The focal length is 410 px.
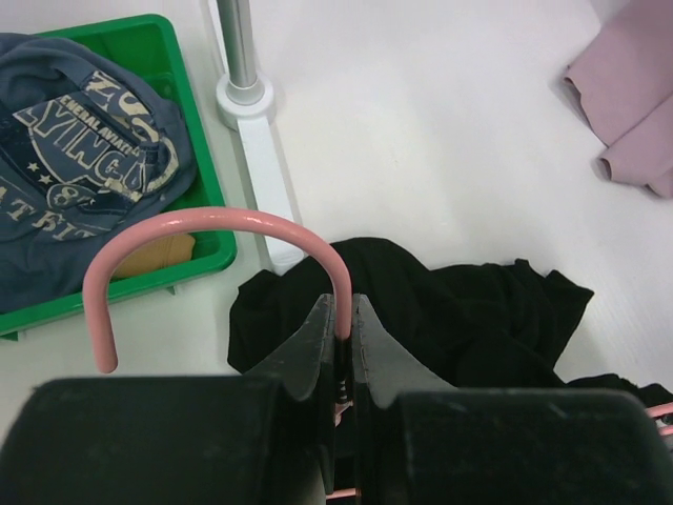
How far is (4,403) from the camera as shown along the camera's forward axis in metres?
0.316

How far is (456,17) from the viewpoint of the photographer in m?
0.480

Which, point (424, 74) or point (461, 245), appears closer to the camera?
point (461, 245)

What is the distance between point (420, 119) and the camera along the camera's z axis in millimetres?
433

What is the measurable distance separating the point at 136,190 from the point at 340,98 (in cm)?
22.3

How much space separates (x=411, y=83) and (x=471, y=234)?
179 mm

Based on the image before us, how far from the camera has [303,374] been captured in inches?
3.13

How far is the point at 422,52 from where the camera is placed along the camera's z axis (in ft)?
1.507

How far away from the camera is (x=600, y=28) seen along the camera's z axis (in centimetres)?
49.7

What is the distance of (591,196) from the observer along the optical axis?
0.426 m

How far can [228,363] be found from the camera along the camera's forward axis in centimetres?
32.9

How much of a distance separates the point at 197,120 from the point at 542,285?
0.328m

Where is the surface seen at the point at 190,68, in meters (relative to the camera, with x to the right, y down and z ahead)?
(-0.157, -0.191, 0.423)

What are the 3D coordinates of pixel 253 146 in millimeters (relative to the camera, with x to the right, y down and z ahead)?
(-82, -99, 382)

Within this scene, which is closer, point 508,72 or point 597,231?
point 597,231

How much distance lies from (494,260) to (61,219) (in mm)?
378

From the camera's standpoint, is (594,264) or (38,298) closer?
(38,298)
